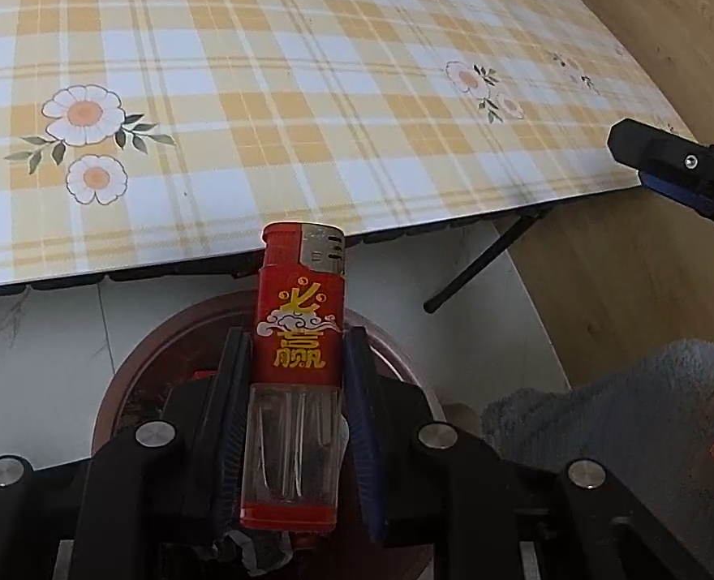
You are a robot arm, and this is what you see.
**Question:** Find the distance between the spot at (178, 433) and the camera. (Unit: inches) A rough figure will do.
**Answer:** 3in.

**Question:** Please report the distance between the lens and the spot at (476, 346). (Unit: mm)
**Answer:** Close to 895mm.

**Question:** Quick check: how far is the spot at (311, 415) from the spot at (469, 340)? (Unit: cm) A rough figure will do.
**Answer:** They're about 81cm apart.

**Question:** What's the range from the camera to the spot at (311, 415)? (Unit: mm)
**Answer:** About 116mm.

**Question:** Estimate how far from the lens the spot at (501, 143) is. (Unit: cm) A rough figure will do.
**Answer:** Estimated at 32cm.

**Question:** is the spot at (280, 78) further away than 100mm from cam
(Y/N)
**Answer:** Y

